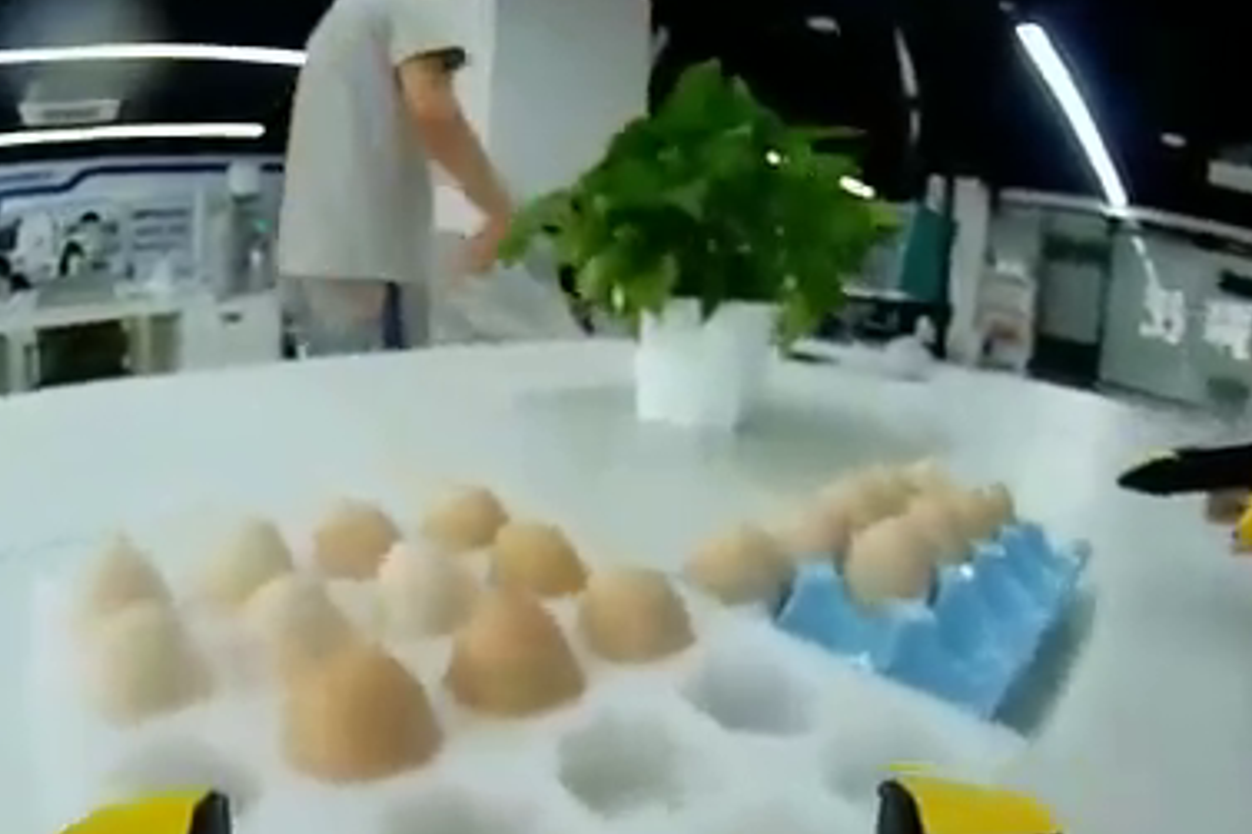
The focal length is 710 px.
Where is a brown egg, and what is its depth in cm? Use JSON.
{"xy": [632, 616], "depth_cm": 22.8}
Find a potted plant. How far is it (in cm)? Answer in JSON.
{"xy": [722, 234], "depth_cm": 56.8}
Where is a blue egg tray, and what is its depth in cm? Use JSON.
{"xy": [964, 649], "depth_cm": 23.4}
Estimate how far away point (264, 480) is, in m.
0.48
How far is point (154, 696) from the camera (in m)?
0.17
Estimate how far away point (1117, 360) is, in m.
4.22
